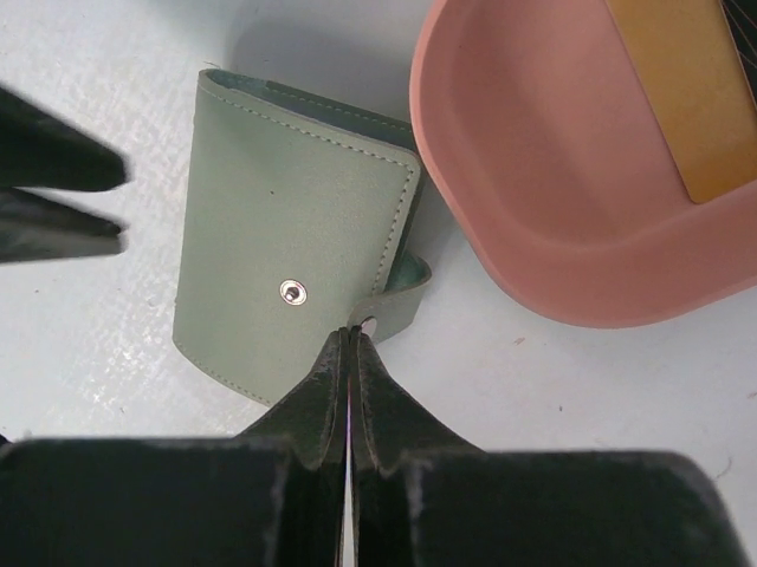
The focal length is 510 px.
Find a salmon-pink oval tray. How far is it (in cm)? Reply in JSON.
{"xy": [599, 247], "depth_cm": 16.1}
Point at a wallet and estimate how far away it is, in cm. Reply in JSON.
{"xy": [299, 268], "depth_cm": 15.4}
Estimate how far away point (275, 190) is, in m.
0.147
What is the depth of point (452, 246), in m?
0.177
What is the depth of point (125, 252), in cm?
20.0
